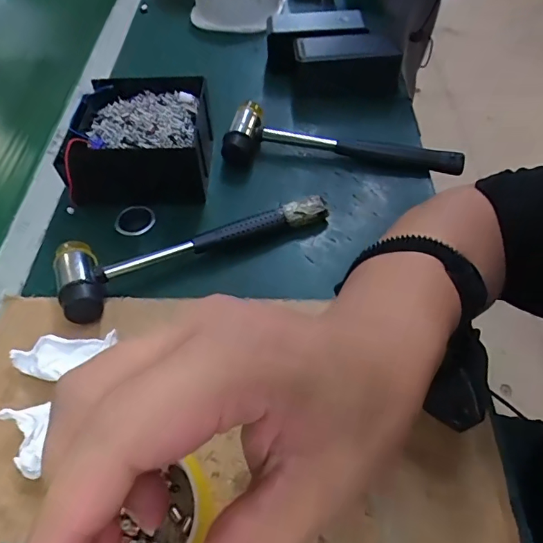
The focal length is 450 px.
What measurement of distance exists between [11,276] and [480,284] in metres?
0.395

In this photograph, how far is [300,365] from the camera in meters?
0.122

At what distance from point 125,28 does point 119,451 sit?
2.477 feet

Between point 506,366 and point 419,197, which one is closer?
point 419,197

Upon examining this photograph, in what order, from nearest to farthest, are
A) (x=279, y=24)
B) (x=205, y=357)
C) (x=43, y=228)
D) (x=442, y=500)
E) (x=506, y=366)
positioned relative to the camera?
(x=205, y=357) < (x=442, y=500) < (x=43, y=228) < (x=279, y=24) < (x=506, y=366)

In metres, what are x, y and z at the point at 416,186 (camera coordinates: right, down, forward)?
(0.155, -0.090, 0.476)

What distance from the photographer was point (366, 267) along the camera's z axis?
0.842 ft

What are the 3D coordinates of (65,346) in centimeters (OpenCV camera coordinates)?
(-16.0, 5.8, 34.7)

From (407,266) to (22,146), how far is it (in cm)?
85.8

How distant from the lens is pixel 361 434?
13.7 centimetres

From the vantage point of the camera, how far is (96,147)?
43.2 cm

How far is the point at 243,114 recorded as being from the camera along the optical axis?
1.658ft

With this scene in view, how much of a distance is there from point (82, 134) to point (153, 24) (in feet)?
1.309

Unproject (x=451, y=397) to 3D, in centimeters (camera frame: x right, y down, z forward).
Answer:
(10.4, 7.2, 25.7)

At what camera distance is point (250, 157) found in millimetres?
491

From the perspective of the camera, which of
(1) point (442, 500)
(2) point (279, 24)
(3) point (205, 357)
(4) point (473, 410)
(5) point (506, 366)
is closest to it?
(3) point (205, 357)

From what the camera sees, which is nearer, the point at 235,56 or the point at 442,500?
the point at 442,500

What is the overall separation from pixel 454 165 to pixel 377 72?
160mm

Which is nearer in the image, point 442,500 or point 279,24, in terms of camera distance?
point 442,500

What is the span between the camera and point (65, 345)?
34.8 centimetres

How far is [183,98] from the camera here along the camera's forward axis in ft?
1.562

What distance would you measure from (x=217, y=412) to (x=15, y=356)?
0.295 meters

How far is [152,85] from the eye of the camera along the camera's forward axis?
48.6 centimetres
